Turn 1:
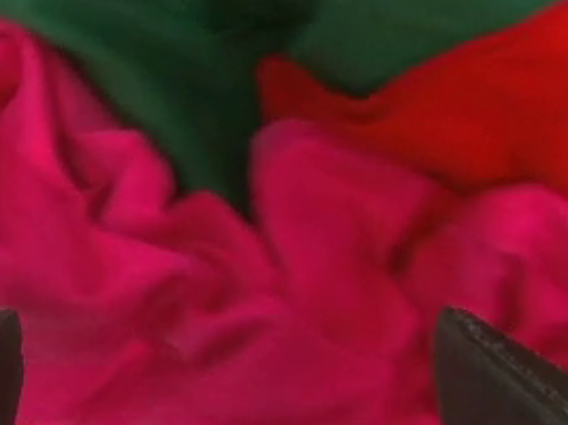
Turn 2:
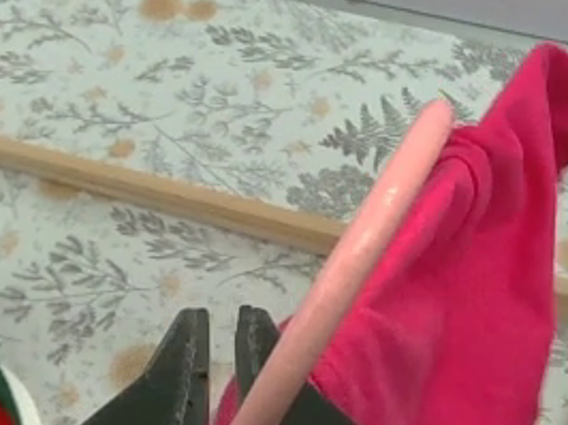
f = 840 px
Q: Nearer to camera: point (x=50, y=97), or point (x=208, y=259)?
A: point (x=208, y=259)
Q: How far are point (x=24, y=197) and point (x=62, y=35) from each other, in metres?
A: roughly 0.18 m
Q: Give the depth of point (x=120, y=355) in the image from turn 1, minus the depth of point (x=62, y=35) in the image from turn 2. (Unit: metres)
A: -0.60 m
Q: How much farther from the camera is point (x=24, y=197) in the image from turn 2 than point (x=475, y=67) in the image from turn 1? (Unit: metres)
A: 0.52 m
